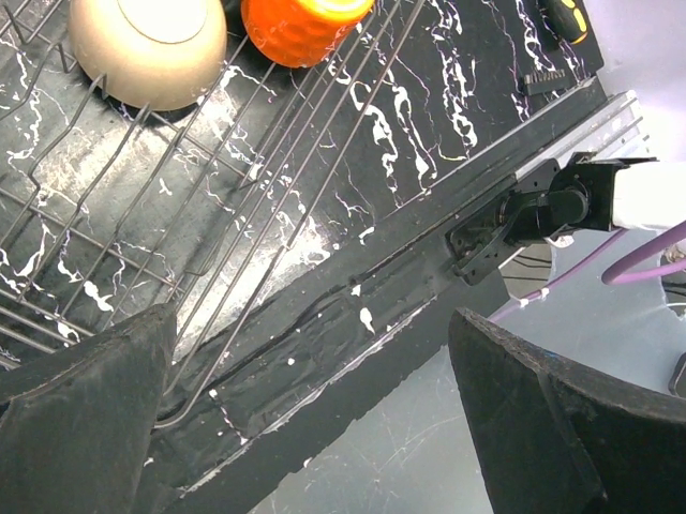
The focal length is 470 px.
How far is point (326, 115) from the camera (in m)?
0.451
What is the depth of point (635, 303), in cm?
66.4
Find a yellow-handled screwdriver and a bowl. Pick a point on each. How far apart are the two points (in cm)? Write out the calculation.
Yellow-handled screwdriver: at (577, 32), depth ≈ 56.4 cm
Bowl: at (150, 43), depth ≈ 30.3 cm
Offset in the image plane ≈ 45.2 cm
Depth offset = 56.4 - 30.3 = 26.1 cm
Total distance = sqrt(offset in the image plane^2 + depth offset^2) = sqrt(45.2^2 + 26.1^2) = 52.2 cm
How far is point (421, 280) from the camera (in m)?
0.507
